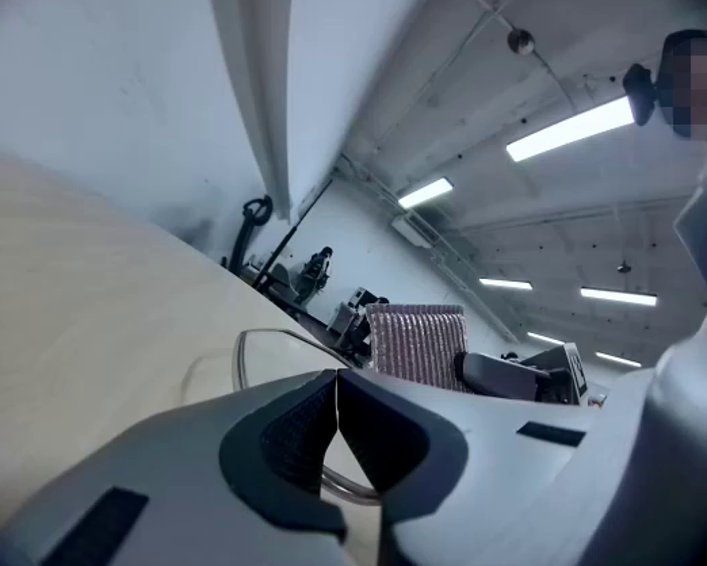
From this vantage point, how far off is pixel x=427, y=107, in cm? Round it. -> About 200 cm.
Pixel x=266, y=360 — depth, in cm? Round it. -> About 33 cm.
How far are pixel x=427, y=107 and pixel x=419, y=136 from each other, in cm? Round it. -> About 51 cm.
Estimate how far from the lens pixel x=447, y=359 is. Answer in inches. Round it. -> About 6 in.
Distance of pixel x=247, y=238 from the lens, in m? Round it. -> About 0.96 m.
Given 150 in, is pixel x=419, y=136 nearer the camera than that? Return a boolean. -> True
